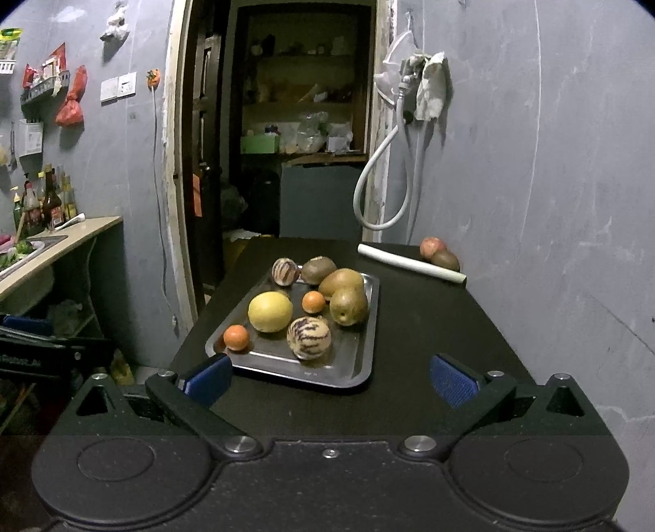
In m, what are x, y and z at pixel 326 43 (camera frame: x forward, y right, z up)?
(1.690, -0.044, 1.718)

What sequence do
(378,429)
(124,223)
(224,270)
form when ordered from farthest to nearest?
(224,270), (124,223), (378,429)

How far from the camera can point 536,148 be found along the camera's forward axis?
0.34 meters

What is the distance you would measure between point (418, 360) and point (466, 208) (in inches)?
14.47

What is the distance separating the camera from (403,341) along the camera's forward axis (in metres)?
0.41

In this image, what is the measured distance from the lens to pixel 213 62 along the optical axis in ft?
4.08

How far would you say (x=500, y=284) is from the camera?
45.4cm

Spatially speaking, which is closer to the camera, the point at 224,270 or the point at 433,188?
the point at 433,188

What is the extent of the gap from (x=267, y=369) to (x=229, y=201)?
5.326 ft

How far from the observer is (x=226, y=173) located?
1.88m

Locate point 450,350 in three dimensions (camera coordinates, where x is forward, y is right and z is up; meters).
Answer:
(0.396, 0.163, -0.091)

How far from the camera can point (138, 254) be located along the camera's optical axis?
102.3cm

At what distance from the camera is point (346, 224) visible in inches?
54.68

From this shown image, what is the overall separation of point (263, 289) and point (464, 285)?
0.39m

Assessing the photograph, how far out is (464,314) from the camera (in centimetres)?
48.5

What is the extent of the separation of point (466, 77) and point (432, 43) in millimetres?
294

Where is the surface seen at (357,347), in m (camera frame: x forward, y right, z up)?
(0.392, 0.032, -0.082)

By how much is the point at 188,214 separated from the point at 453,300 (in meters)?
0.99

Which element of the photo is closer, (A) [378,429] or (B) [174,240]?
(A) [378,429]

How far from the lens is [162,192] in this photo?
36.78 inches

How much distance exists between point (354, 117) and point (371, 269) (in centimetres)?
171.9

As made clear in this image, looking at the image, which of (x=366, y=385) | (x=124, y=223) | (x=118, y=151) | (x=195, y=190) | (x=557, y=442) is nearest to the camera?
(x=557, y=442)

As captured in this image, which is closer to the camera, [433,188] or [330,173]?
[433,188]
